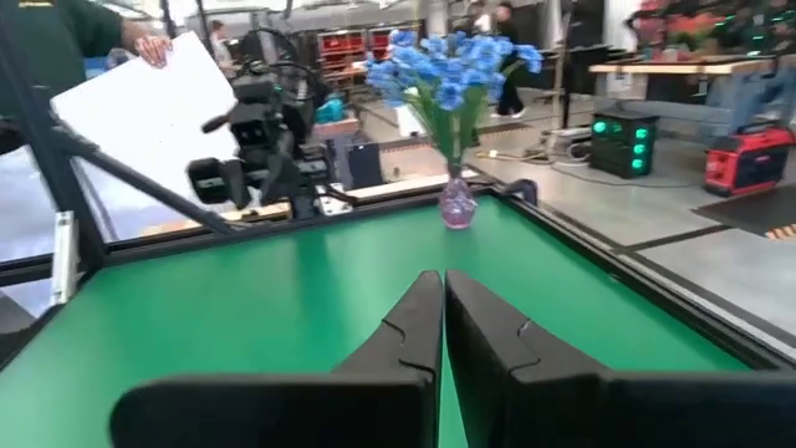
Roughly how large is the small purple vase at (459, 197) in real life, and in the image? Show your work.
Actual size ≈ 8.5 cm
Opposite edges: (450, 228), (465, 179)
Size in the image = √((465 − 450)² + (228 − 179)²) = 51 px
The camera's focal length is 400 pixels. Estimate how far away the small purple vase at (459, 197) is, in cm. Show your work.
Depth = focal length × actual size ÷ size in the image = 400 × 8.5 ÷ 51 = 66.7 cm
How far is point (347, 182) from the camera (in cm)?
212.8
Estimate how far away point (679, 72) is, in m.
2.731
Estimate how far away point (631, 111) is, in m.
3.158
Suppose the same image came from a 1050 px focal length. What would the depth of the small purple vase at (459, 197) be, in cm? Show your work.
Depth = focal length × actual size ÷ size in the image = 1050 × 8.5 ÷ 51 = 175.0 cm
